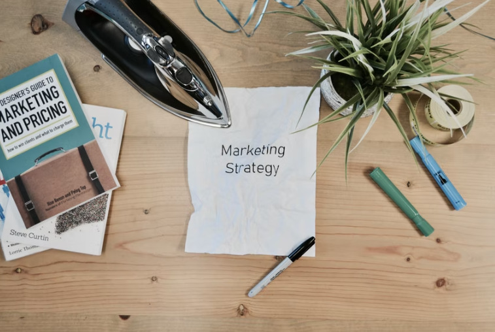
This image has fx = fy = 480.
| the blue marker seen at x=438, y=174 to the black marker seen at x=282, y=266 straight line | 28.5 cm |
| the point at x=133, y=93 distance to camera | 79.2 cm |
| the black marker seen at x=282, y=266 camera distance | 75.0 cm |
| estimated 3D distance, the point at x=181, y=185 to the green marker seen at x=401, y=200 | 35.1 cm |
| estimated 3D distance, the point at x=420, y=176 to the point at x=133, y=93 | 48.6 cm |
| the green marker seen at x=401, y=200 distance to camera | 75.0 cm |
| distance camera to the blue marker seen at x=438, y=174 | 75.5 cm |
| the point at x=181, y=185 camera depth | 78.0 cm |
